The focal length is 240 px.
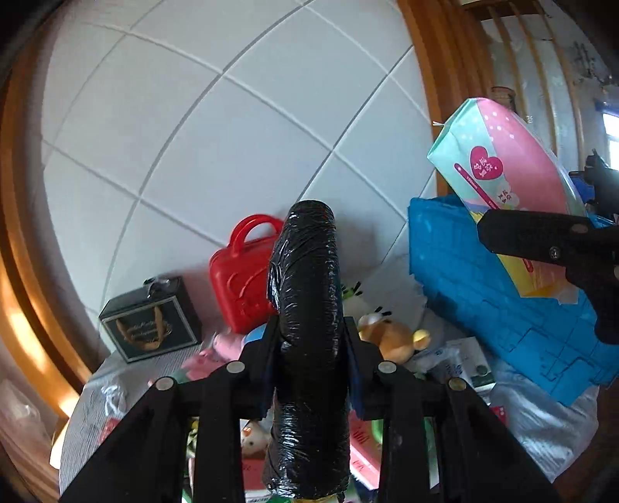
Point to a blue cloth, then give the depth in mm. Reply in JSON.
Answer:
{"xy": [484, 286], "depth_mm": 343}

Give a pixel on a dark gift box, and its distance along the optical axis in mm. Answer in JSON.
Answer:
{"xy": [153, 321], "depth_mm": 514}

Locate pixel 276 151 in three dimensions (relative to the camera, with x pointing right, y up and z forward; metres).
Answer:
(-0.089, 0.310, 0.613)

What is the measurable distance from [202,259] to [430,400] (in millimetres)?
667

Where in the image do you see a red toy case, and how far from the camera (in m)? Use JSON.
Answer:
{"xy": [242, 278], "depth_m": 0.518}

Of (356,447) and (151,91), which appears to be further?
(151,91)

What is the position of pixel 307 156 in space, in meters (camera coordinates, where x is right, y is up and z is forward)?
(-0.003, 0.310, 0.652)

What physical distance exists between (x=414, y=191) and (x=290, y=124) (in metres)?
0.540

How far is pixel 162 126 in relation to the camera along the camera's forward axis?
1.525 feet

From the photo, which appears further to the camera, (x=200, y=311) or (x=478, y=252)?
(x=200, y=311)

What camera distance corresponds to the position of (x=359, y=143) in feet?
2.281

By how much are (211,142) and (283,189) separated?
0.248 m

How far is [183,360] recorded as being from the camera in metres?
0.534

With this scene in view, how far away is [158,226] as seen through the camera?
1.812ft

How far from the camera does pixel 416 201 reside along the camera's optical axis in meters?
0.479

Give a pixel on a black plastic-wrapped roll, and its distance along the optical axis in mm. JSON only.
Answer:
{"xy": [308, 309], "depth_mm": 104}

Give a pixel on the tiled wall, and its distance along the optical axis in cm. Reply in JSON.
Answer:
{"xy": [232, 116], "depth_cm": 53.2}

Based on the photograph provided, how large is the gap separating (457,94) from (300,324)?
1038 millimetres

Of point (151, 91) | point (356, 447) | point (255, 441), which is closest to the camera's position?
point (356, 447)

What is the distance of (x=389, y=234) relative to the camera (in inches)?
33.79

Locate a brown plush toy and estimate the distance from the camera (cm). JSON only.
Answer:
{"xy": [391, 338], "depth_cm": 34.7}

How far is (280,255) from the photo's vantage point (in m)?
0.124

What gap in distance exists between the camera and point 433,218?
43.2 cm
